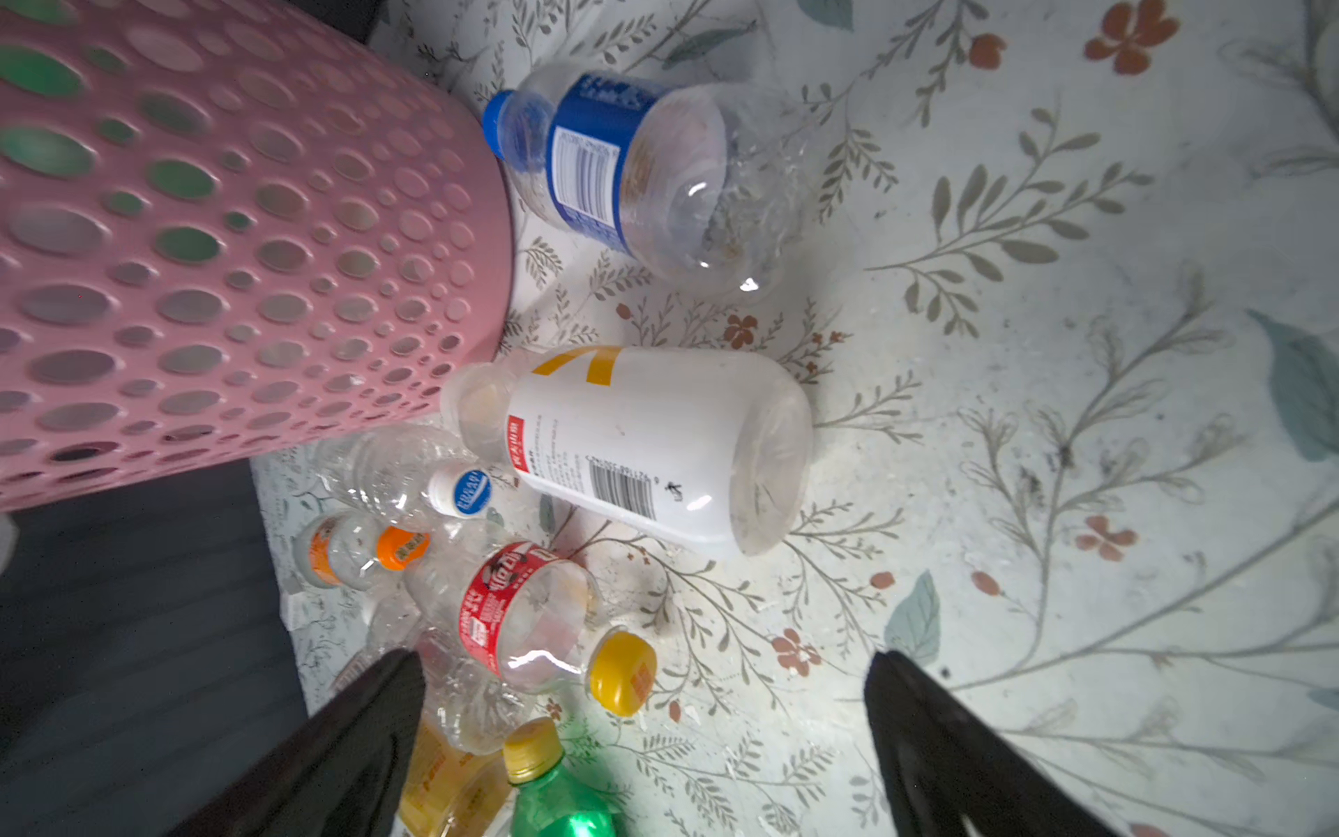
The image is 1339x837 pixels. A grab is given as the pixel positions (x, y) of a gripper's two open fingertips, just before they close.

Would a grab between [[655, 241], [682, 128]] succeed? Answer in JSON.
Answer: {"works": false, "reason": "too_narrow"}

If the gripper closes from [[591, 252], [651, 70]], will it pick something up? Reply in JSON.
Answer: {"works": true}

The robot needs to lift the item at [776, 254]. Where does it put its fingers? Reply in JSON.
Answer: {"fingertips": [[600, 269], [642, 55]]}

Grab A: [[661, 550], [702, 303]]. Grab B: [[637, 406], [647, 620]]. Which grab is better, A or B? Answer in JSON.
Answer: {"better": "A", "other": "finger_hits_object"}

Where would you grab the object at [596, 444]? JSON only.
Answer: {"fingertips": [[635, 538], [665, 304]]}

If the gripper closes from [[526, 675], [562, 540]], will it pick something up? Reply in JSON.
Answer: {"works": true}

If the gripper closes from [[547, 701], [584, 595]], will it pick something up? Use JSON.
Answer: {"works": true}

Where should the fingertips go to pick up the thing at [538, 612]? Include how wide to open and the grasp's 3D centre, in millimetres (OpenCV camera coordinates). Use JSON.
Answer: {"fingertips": [[543, 697], [557, 536]], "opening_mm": 89, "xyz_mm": [-49, 102, 242]}

